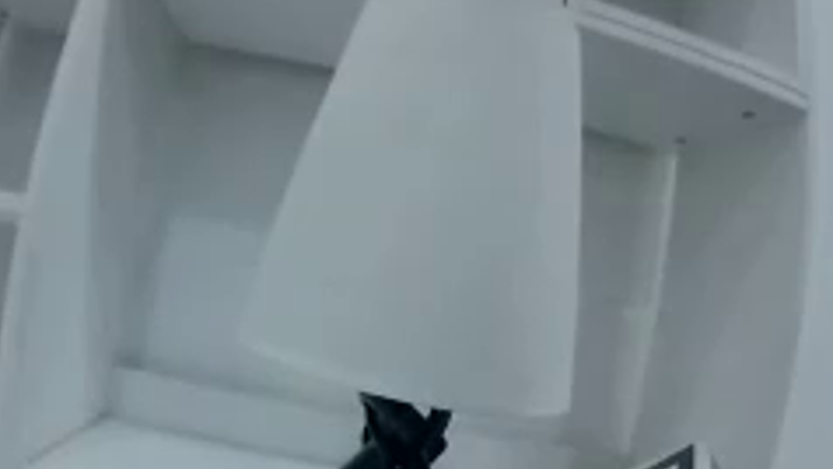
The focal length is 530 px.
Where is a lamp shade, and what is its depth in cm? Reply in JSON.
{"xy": [435, 204], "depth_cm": 18.0}
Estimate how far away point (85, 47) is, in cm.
39.9
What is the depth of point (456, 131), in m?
0.18
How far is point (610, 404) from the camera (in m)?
0.68
